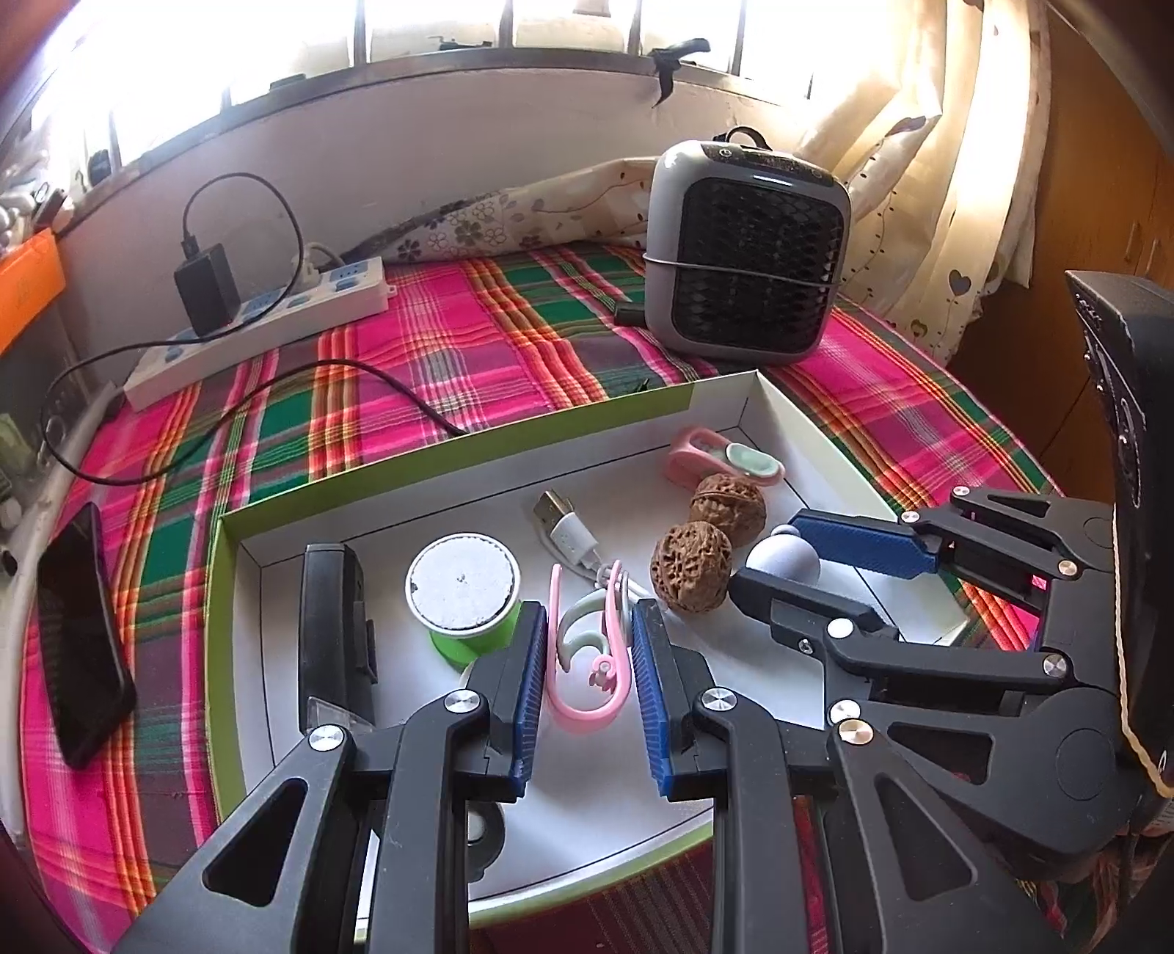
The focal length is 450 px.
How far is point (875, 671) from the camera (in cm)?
8.7
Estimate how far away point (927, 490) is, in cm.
20.5
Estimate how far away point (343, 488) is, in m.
0.149
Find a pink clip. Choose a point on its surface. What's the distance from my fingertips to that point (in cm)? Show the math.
Where the fingertips would meet: at (586, 616), depth ≈ 13.1 cm
Pink clip: at (698, 452), depth ≈ 17.8 cm
Forward = object depth - fingertip depth = 17.8 - 13.1 = 4.7 cm
Right of the fingertips ≈ 4.5 cm
Down from the fingertips ≈ -5.3 cm
Distance = sqrt(forward^2 + right^2 + down^2) = sqrt(4.7^2 + 4.5^2 + (-5.3)^2) = 8.4 cm
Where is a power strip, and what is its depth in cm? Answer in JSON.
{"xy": [352, 293], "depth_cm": 28.0}
